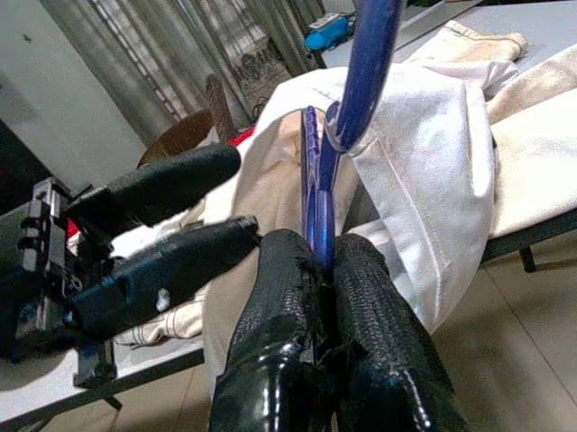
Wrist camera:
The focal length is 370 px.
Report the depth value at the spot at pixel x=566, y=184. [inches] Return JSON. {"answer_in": 8.6}
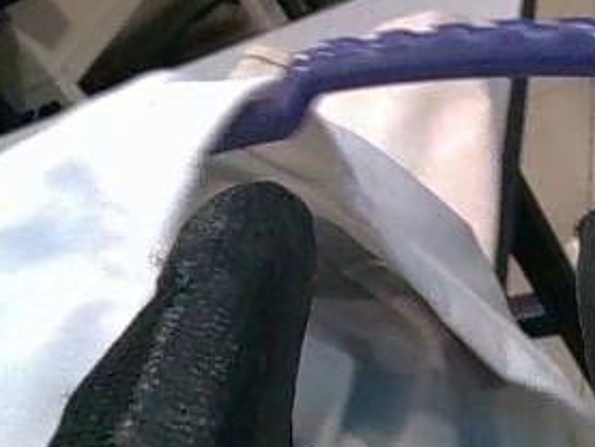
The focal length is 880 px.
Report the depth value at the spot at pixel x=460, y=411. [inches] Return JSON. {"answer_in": 7.5}
